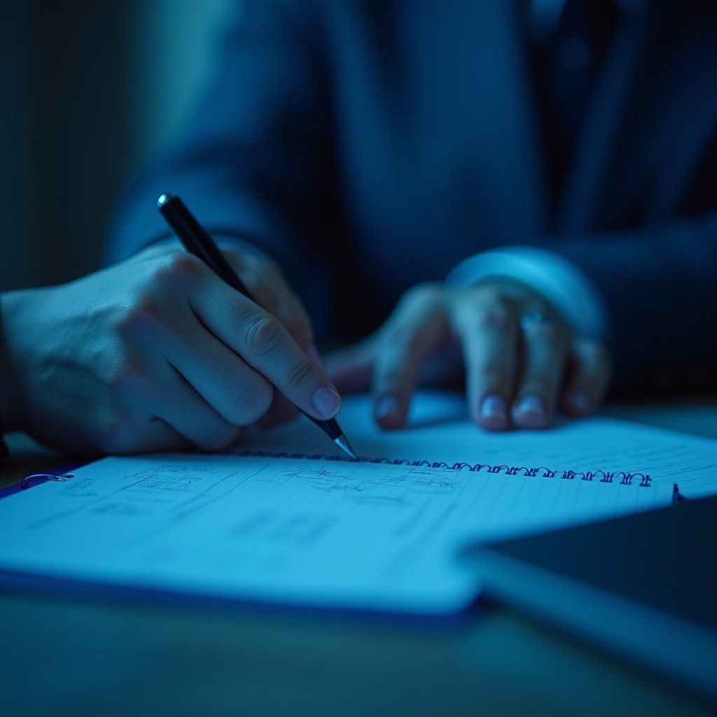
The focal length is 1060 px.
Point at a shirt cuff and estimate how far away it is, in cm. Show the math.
Pixel: (543, 282)
Opposite edges: (470, 257), (606, 311)
Apparent span = sqrt((606 - 470)**2 + (311 - 257)**2) = 146 px
Real span ~ 8.8 cm
Depth = focal length * real span / apparent span = 1060 * 8.8 / 146 = 63.9 cm
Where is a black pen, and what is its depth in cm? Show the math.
Pixel: (224, 269)
Opposite edges: (163, 195), (353, 456)
Apparent span = sqrt((353 - 163)**2 + (456 - 195)**2) = 323 px
Real span ~ 14.0 cm
Depth = focal length * real span / apparent span = 1060 * 14.0 / 323 = 45.9 cm
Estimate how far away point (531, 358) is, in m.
0.536
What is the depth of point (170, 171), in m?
0.767
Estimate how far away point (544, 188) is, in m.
0.799
